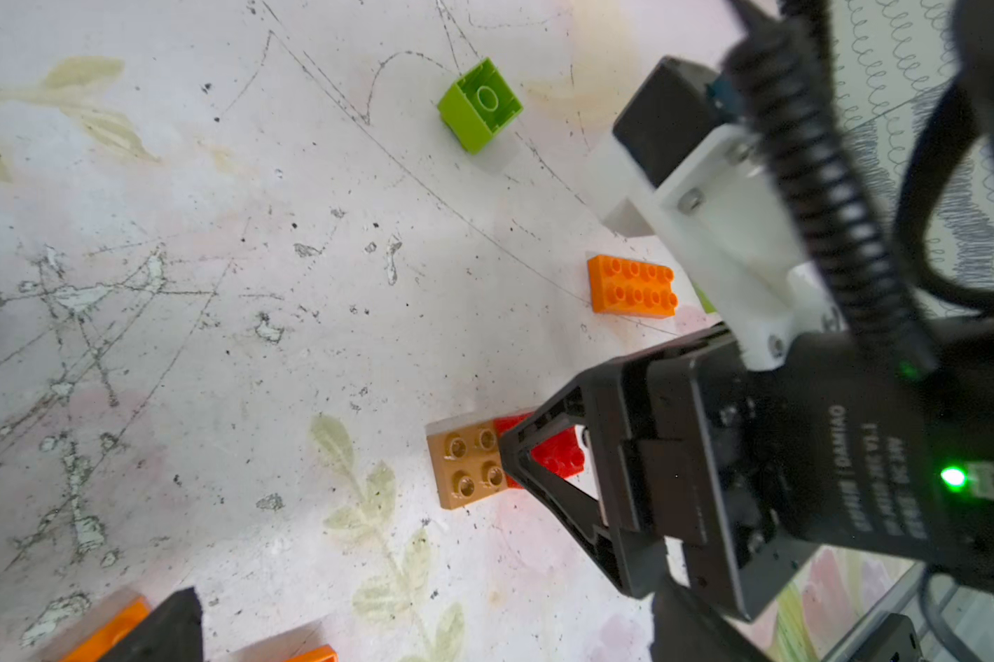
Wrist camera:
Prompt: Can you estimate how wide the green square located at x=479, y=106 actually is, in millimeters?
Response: 39

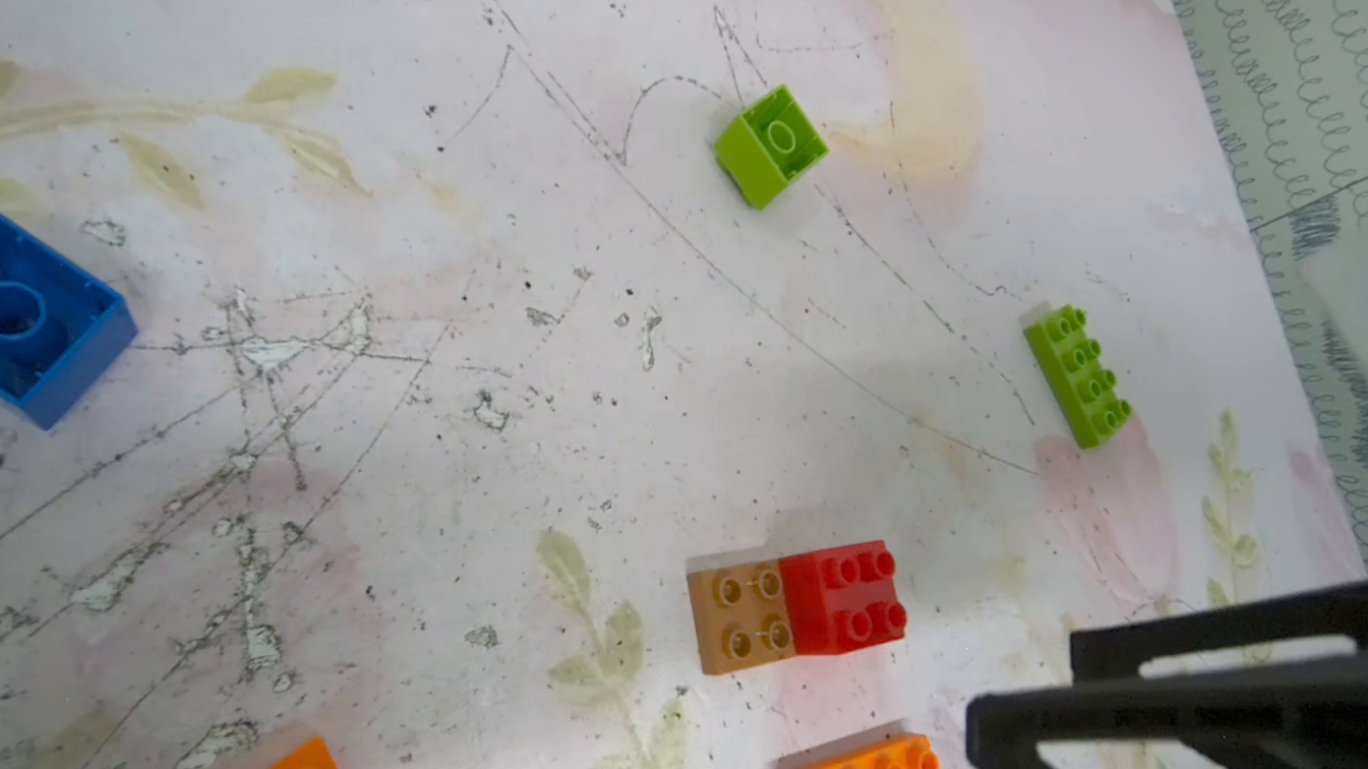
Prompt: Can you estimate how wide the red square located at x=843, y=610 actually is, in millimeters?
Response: 37

